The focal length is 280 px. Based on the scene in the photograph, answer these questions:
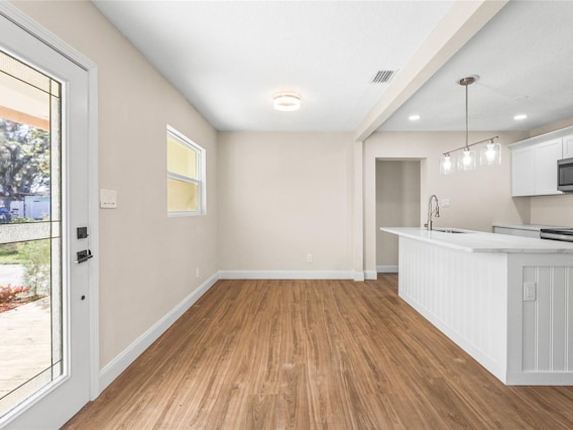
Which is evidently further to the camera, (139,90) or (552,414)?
(139,90)

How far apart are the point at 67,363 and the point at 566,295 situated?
3.25 metres

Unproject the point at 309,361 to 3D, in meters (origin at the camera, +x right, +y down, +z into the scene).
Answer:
(0.19, 1.19, 2.28)

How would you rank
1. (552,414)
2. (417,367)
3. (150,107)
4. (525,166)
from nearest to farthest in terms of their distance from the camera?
(552,414), (417,367), (150,107), (525,166)

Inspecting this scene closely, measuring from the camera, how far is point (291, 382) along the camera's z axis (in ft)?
6.63

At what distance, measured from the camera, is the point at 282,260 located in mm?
5026

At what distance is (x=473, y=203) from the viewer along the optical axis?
4.85 metres

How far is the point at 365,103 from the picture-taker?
3589 millimetres

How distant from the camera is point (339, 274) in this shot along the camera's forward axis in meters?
4.97

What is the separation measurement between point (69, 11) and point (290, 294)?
11.9 ft

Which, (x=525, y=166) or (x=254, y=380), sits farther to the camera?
(x=525, y=166)

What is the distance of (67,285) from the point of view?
5.46ft

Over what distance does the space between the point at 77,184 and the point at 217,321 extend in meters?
2.02

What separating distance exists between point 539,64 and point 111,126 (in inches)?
147

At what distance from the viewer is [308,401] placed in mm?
1817

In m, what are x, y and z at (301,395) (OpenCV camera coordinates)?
(0.10, 1.20, 1.88)

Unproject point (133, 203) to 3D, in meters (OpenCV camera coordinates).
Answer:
(-1.27, -0.10, 2.38)

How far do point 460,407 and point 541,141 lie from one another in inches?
170

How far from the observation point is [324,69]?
271cm

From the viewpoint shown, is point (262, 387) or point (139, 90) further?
point (139, 90)

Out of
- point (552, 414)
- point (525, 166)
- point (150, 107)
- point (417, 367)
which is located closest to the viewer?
point (552, 414)

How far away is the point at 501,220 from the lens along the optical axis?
191 inches

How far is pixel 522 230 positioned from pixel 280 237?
381cm
